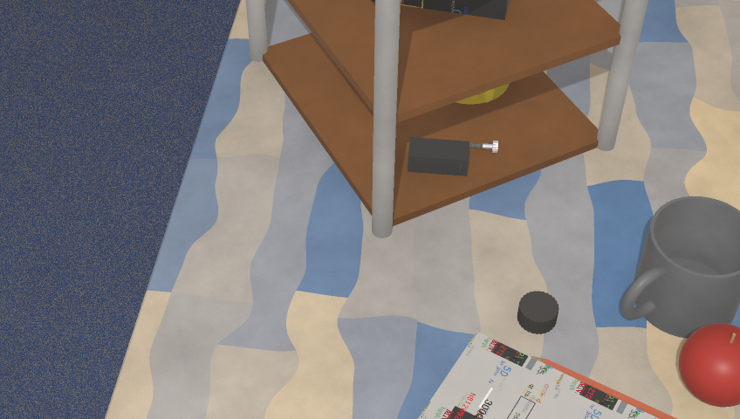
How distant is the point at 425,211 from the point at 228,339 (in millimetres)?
227

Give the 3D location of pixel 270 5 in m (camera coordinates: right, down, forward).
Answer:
(-0.112, -0.230, 1.290)

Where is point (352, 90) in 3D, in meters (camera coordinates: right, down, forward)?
(-0.018, -0.123, 1.180)

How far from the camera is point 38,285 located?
1908 mm

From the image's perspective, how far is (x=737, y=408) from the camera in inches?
36.76

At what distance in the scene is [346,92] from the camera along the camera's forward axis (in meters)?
1.177

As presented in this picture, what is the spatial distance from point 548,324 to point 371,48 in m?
0.288

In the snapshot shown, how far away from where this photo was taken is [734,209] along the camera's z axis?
3.188 feet

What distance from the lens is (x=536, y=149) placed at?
1123 millimetres

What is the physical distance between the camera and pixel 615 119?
1.104 metres

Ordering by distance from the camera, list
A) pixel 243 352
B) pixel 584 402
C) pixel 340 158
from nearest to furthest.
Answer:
pixel 584 402
pixel 243 352
pixel 340 158

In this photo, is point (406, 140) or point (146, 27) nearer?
point (406, 140)

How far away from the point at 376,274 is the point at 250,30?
0.325 meters

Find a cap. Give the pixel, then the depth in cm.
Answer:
[537, 312], 97.7 cm

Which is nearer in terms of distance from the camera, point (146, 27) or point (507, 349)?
point (507, 349)

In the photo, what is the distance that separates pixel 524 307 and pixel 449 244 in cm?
10.5

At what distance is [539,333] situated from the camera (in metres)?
0.982

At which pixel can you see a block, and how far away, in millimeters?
(438, 156), 1085 millimeters

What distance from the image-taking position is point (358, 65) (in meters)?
1.005
